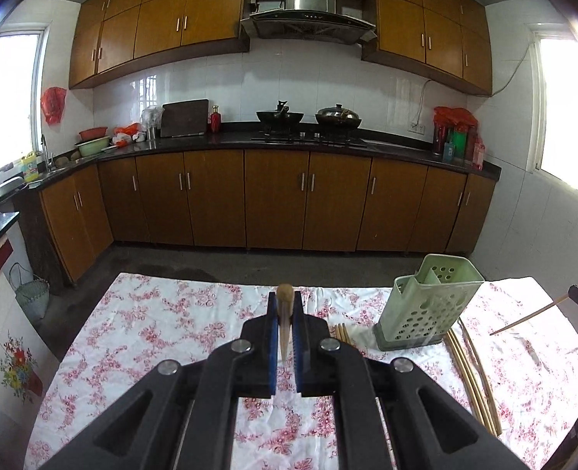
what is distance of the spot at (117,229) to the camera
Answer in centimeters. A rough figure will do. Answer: about 148 centimeters
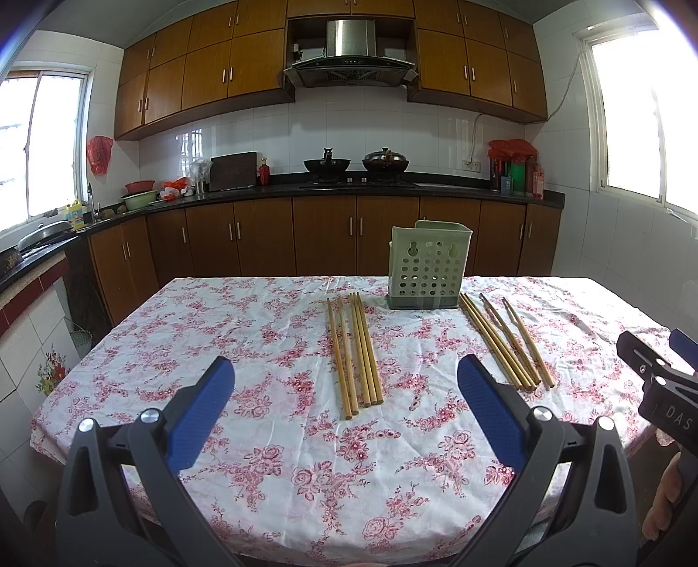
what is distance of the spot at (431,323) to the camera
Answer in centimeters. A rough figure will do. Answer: about 40 centimeters
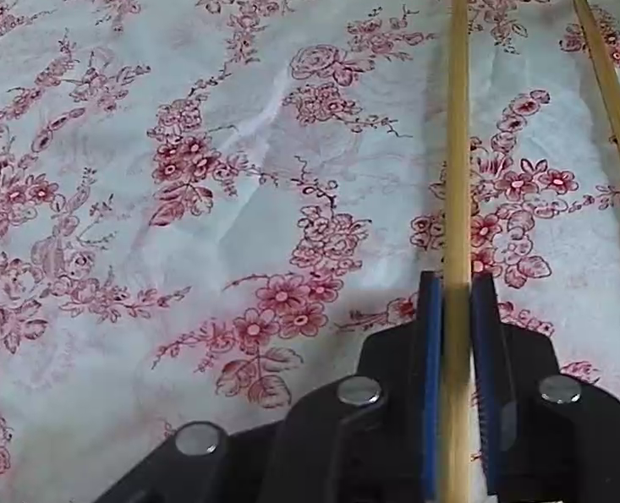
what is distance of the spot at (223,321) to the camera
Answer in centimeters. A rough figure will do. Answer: about 13 centimeters
